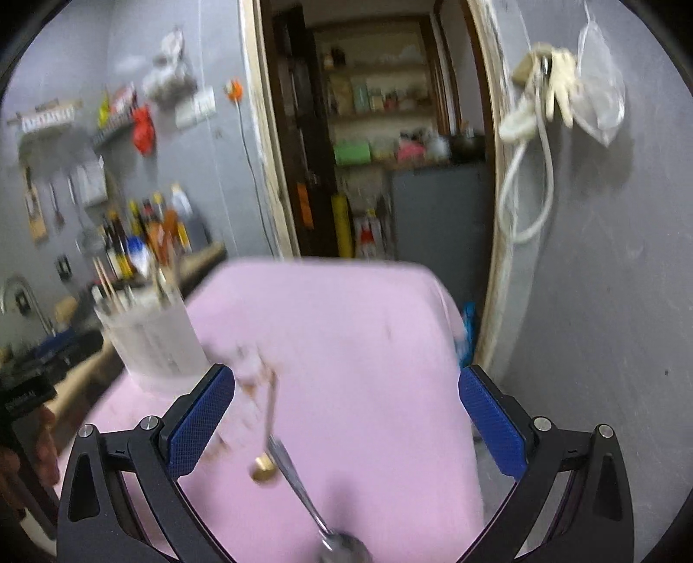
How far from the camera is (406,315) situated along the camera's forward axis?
1.247 ft

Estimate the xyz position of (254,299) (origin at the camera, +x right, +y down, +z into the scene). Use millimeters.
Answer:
(-164, 20, 474)

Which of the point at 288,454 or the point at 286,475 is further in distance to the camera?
the point at 288,454

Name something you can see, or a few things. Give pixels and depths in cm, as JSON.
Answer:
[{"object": "caddy", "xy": [152, 338], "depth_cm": 24.7}, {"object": "gold spoon", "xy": [264, 469], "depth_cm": 20.0}]

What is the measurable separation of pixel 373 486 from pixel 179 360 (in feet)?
0.831

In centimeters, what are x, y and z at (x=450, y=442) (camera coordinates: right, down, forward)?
(9.6, 13.9, 19.8)

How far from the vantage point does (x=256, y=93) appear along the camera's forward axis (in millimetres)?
611

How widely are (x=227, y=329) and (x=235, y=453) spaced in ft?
0.756

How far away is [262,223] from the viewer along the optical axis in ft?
2.704

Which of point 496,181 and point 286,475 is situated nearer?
point 286,475

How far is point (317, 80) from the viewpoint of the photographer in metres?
1.319

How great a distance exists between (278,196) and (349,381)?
662mm

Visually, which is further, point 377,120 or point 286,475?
point 377,120

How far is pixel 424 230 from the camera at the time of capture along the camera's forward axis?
1110 mm

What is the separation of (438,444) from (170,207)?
106.8cm

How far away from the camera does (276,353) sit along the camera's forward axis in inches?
13.65

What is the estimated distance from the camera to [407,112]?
5.381 ft

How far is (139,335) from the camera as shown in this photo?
24.3 cm
